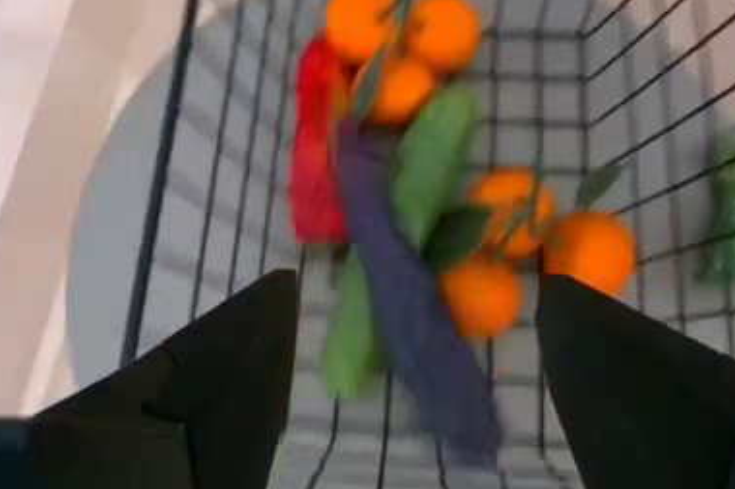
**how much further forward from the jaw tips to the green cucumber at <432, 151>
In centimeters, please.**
20.5 cm.

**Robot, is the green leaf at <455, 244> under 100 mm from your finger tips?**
No.

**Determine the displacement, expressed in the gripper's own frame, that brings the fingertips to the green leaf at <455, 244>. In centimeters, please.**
3.3 cm to the right, 6.8 cm down and 17.7 cm forward.

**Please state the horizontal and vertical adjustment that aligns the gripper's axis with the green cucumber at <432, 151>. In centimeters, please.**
2.3 cm to the right and 3.0 cm down.

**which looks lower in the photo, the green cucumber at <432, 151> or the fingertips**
The fingertips.

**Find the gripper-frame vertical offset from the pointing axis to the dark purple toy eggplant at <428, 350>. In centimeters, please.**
9.9 cm down.

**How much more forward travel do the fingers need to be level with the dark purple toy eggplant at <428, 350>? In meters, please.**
0.134 m.

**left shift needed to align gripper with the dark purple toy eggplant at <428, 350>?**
No.

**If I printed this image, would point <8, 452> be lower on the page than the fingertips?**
Yes.

